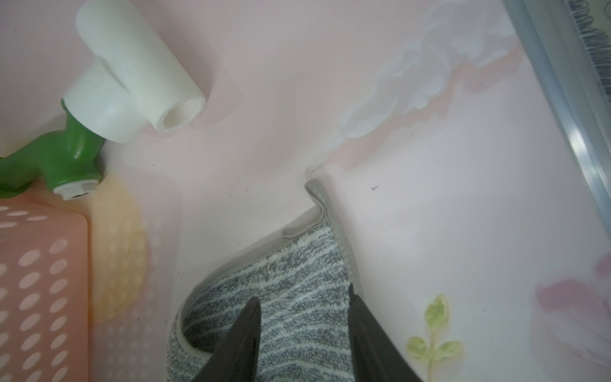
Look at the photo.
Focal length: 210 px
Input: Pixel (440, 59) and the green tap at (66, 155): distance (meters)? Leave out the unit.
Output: 0.253
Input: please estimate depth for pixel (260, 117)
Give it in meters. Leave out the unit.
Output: 0.150
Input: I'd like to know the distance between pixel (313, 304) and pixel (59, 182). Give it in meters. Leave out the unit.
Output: 0.191
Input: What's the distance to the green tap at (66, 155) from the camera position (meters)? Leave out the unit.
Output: 0.143
